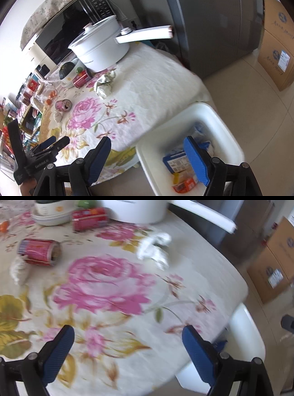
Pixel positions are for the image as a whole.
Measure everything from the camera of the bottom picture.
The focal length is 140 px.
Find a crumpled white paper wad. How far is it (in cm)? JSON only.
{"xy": [155, 249], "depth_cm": 25.0}
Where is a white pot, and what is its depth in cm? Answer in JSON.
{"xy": [134, 202], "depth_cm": 27.9}
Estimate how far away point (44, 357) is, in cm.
6.4
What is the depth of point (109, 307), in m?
0.210
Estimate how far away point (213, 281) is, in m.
0.268
